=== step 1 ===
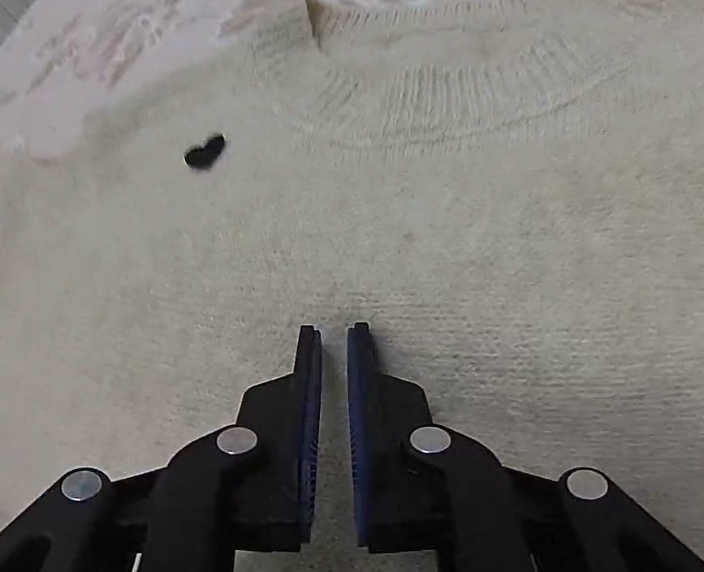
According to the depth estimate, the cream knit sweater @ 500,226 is 5.5 inches from the camera.
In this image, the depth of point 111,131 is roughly 9.2 inches.
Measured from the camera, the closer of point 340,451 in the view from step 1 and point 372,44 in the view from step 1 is point 340,451 in the view from step 1.
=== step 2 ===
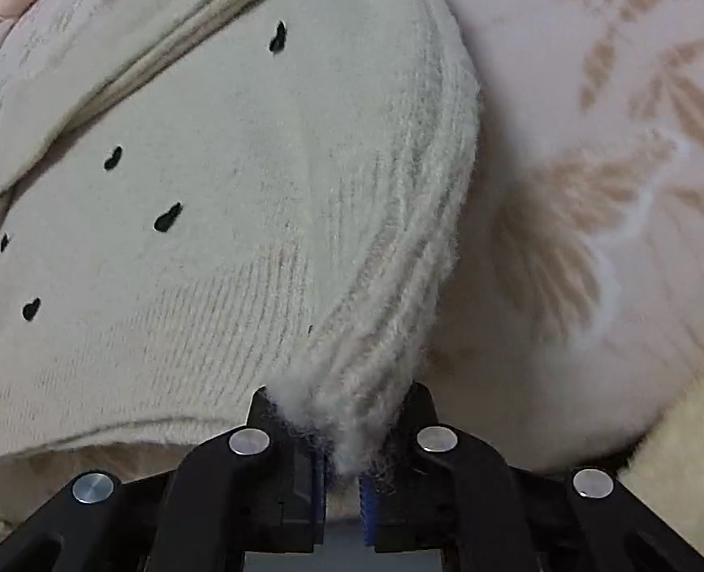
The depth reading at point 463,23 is 8.7 inches.
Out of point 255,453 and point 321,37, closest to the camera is point 255,453.
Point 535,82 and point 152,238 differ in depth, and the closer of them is point 535,82.
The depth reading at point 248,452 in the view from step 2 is 3.1 inches.
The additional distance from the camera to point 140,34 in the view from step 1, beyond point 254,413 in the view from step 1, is 8.6 inches.
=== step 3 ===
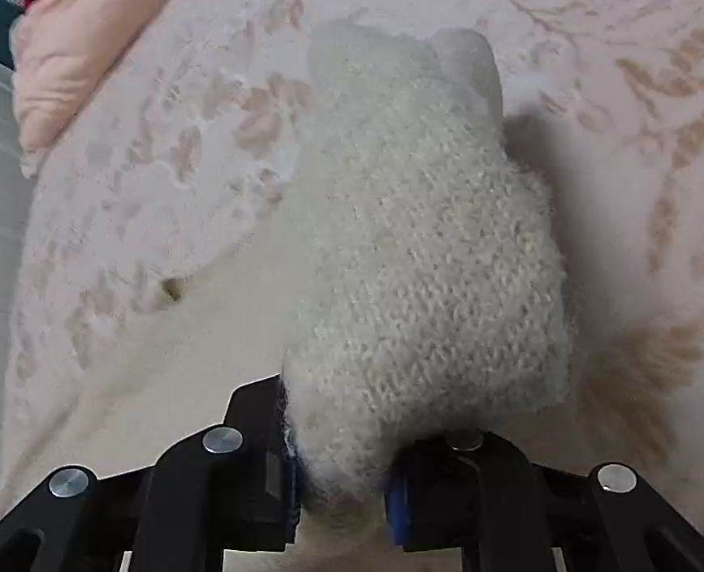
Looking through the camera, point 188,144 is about 20.6 inches away.
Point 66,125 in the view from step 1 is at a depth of 11.8 inches.
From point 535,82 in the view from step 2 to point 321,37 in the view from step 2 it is 4.9 inches.
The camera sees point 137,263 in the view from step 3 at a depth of 20.2 inches.
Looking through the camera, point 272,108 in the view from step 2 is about 10.0 inches away.
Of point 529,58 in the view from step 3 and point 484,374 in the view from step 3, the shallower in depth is point 484,374 in the view from step 3.
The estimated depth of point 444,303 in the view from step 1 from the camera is 5.4 inches.
